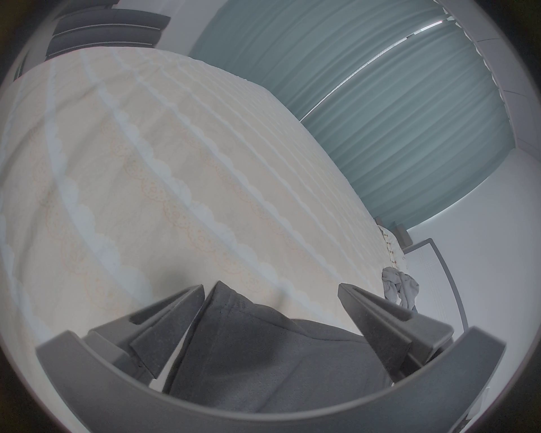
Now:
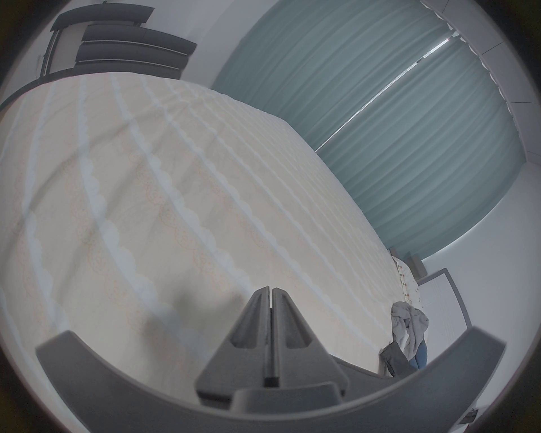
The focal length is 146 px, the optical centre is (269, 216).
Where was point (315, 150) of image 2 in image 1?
[299, 120]
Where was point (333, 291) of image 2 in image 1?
[327, 252]
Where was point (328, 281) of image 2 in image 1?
[321, 241]
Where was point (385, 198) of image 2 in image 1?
[371, 168]
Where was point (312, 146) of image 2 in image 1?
[295, 115]
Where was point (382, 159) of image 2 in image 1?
[368, 130]
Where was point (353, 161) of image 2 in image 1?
[338, 131]
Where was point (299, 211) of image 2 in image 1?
[285, 169]
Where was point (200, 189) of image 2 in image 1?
[172, 140]
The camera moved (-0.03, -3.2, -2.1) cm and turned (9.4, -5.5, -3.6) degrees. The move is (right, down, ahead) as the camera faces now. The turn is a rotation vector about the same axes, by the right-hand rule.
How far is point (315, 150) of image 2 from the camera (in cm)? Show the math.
In image 1: (299, 120)
Lens distortion: too large to triangulate
Depth ~ 135.3 cm
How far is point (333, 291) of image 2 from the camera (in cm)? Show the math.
In image 1: (327, 252)
Lens distortion: too large to triangulate
Depth ~ 23.8 cm
